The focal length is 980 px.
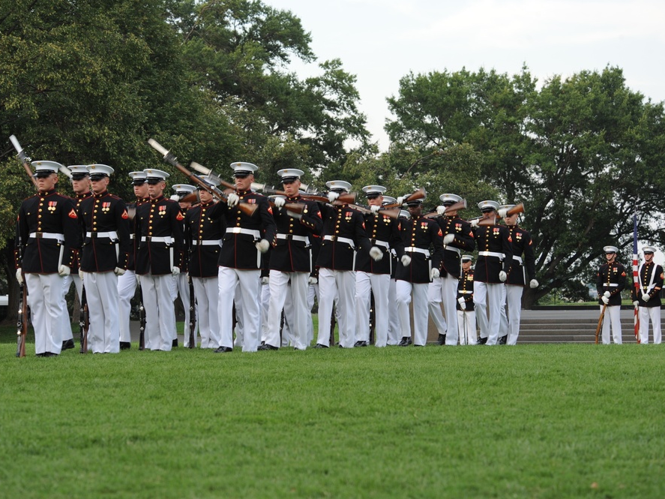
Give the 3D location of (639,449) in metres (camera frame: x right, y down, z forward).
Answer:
(2.03, 1.32, 6.51)

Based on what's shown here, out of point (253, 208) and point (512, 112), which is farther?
point (512, 112)

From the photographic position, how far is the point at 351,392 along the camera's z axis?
8.69m

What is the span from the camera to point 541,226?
2012 inches

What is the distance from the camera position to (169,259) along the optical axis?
46.9 feet

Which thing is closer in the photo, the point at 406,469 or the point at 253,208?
the point at 406,469

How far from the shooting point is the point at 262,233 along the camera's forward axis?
510 inches

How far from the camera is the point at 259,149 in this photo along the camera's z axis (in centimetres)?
4648

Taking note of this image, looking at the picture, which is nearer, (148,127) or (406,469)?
(406,469)

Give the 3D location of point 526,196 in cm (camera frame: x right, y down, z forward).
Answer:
(1025, -281, 5187)

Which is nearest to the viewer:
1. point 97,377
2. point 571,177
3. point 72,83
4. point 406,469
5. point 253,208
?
point 406,469

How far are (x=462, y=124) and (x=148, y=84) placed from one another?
2479 cm

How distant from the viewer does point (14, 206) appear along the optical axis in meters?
25.0

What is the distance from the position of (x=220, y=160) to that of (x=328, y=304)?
2305 centimetres

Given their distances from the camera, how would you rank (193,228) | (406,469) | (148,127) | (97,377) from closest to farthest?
(406,469), (97,377), (193,228), (148,127)

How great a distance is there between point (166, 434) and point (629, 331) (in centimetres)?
2406

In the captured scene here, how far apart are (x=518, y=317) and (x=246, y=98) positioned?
3844cm

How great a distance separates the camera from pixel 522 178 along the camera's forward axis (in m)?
51.8

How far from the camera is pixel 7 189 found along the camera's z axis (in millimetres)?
24550

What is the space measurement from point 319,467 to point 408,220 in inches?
417

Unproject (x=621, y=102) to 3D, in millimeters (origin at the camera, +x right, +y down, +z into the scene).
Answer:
(14592, -7431, 49759)

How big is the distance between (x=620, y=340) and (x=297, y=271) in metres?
10.6

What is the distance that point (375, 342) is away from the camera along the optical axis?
635 inches
